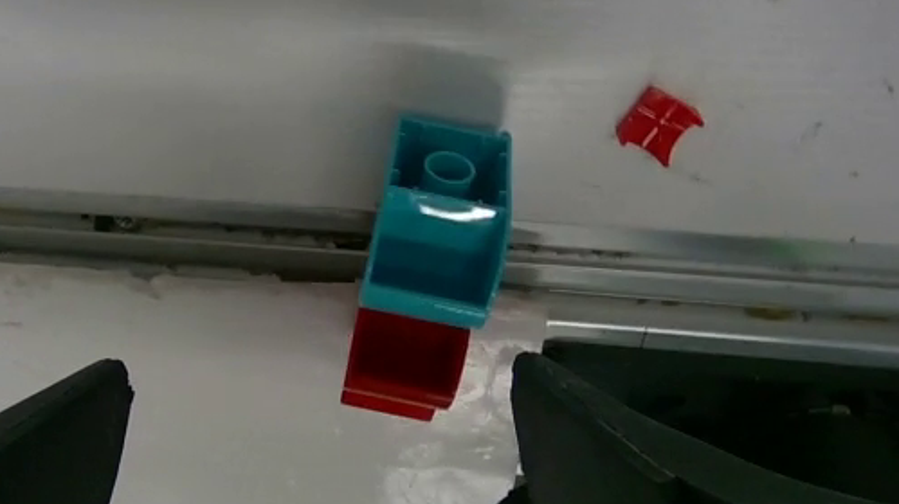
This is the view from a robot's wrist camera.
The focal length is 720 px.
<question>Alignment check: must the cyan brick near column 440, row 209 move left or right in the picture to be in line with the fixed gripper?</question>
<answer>left</answer>
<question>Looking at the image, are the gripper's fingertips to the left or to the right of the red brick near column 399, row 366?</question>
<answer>left</answer>
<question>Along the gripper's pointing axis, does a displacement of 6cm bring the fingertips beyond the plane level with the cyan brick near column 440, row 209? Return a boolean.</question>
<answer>True</answer>
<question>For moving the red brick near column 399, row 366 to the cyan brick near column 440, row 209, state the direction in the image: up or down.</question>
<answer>up</answer>
